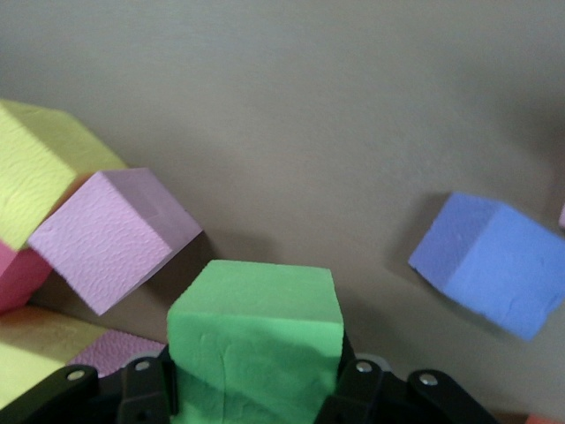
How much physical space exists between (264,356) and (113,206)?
0.126 meters

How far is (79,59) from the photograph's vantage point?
0.758ft

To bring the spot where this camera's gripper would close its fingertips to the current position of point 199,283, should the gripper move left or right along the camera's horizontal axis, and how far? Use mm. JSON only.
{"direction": "left", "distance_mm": 24}

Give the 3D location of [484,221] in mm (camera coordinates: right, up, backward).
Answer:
(109, -3, -186)

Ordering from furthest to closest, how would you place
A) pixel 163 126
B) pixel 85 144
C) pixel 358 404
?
1. pixel 163 126
2. pixel 85 144
3. pixel 358 404

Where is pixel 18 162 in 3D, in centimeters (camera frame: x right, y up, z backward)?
(-14.2, 2.9, -18.1)

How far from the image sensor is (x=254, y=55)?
228 millimetres

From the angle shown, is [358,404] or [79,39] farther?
[79,39]

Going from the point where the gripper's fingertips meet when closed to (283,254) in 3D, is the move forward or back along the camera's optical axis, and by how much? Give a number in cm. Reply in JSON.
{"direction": "forward", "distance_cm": 8.4}

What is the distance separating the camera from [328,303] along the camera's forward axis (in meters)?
0.127

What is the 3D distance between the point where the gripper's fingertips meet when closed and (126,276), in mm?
90

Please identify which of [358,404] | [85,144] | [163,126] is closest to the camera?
[358,404]

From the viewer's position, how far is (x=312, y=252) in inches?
9.75

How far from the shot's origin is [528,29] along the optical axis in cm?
22.0

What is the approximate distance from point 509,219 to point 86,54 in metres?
0.282

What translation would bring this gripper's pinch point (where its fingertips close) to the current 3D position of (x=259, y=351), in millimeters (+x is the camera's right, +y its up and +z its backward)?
(2, 17, 50)

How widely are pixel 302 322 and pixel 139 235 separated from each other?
119 millimetres

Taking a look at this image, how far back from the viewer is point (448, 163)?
0.235 meters

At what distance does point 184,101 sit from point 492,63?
20.8 centimetres

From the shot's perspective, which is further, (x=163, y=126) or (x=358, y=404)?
(x=163, y=126)

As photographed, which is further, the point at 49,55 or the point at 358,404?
the point at 49,55

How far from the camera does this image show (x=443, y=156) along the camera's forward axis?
235 millimetres

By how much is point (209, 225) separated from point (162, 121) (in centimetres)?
7.9

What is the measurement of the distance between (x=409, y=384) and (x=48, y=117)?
0.234 metres

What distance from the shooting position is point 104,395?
10.5 centimetres

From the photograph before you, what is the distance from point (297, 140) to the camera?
9.28 inches

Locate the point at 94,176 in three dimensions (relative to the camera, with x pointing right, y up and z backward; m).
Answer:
(-0.103, 0.022, -0.184)
